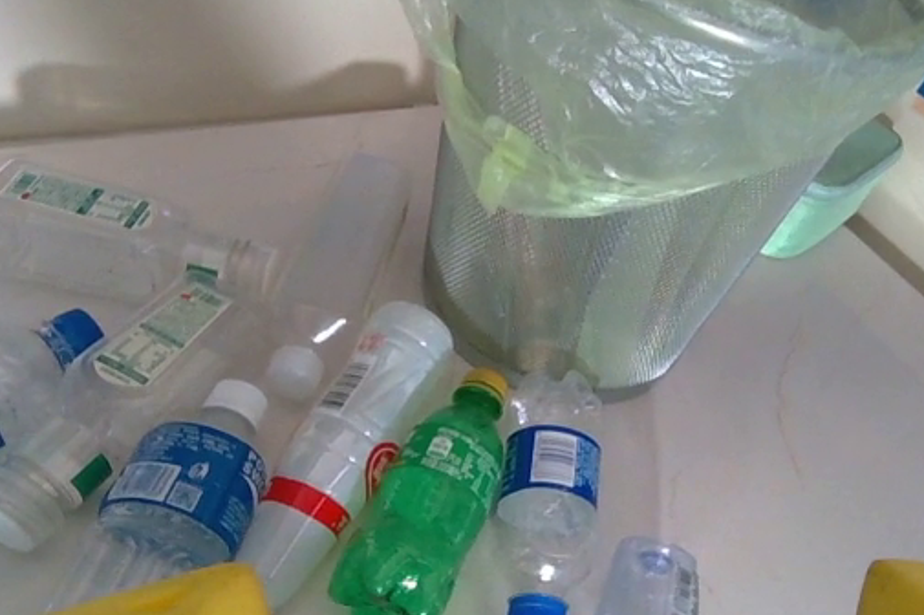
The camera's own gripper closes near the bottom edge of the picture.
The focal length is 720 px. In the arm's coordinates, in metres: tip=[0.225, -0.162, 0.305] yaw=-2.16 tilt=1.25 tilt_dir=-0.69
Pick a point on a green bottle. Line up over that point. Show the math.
Green bottle: at (396, 571)
Where the gripper would land: below the picture
Gap right in the picture ≈ -0.008 m
Gap up in the picture ≈ 0.120 m
Picture right, in the arm's axes = (cos(yaw), sin(yaw)) = (cos(-2.16), sin(-2.16)) = (-0.556, -0.831)
Picture up, in the arm's axes = (-sin(yaw), cos(yaw)) = (0.831, -0.556)
Move = gap right × picture right + gap up × picture up = -0.008 × (-0.556, -0.831) + 0.120 × (0.831, -0.556) = (0.104, -0.060) m
Goal = tip + move = (0.225, -0.162) + (0.104, -0.060) = (0.329, -0.222) m
Distance to move = √(0.104² + (-0.060)²) = 0.120 m
Lined up before the move (within 0.02 m)? 0.120 ≥ 0.02, so no
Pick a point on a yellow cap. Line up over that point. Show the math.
Yellow cap: at (482, 377)
Where the gripper would land: below the picture
Gap right in the picture ≈ 0.025 m
Gap up in the picture ≈ 0.254 m
Picture right, in the arm's axes = (cos(yaw), sin(yaw)) = (cos(-2.16), sin(-2.16)) = (-0.556, -0.831)
Picture up, in the arm's axes = (-sin(yaw), cos(yaw)) = (0.831, -0.556)
Move = gap right × picture right + gap up × picture up = 0.025 × (-0.556, -0.831) + 0.254 × (0.831, -0.556) = (0.197, -0.162) m
Goal = tip + move = (0.225, -0.162) + (0.197, -0.162) = (0.422, -0.324) m
Distance to move = √(0.197² + (-0.162)²) = 0.255 m
Lined up before the move (within 0.02 m)? 0.255 ≥ 0.02, so no
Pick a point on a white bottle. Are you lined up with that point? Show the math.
White bottle: at (343, 447)
Where the gripper would land: below the picture
Gap right in the picture ≈ -0.045 m
Gap up in the picture ≈ 0.183 m
Picture right, in the arm's axes = (cos(yaw), sin(yaw)) = (cos(-2.16), sin(-2.16)) = (-0.556, -0.831)
Picture up, in the arm's axes = (-sin(yaw), cos(yaw)) = (0.831, -0.556)
Move = gap right × picture right + gap up × picture up = -0.045 × (-0.556, -0.831) + 0.183 × (0.831, -0.556) = (0.177, -0.064) m
Goal = tip + move = (0.225, -0.162) + (0.177, -0.064) = (0.402, -0.226) m
Distance to move = √(0.177² + (-0.064)²) = 0.188 m
Lined up (within 0.02 m)? 0.188 ≥ 0.02, so no
